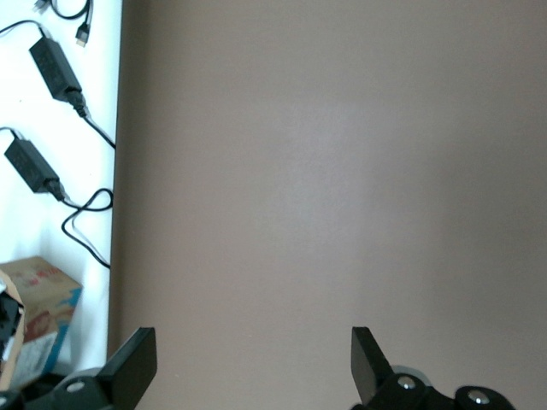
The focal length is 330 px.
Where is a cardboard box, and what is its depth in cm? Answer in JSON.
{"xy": [46, 294], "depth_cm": 53.7}
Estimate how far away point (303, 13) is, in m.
0.49
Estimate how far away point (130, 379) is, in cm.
12.3
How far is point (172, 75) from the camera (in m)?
0.55
